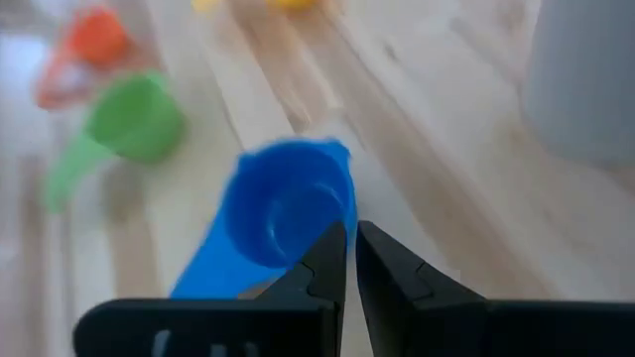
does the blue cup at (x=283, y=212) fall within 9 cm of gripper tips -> no
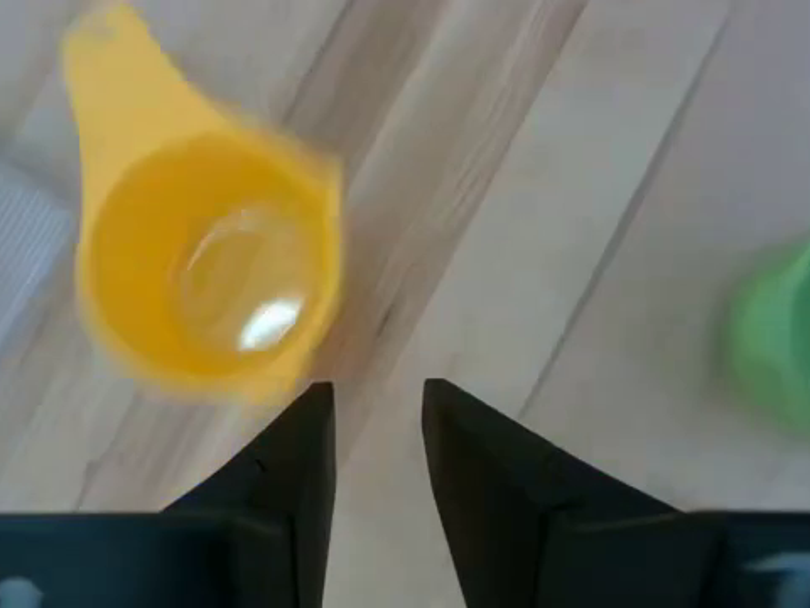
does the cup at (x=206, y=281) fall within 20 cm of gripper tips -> yes
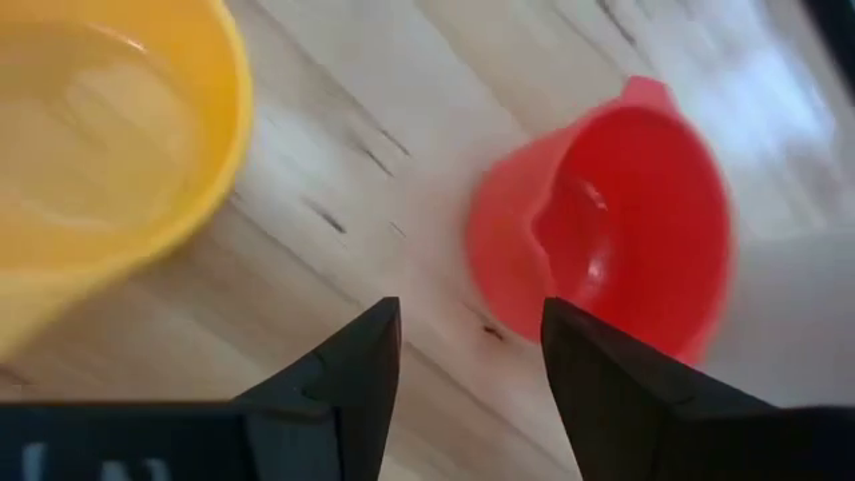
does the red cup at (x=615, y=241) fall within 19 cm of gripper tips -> yes
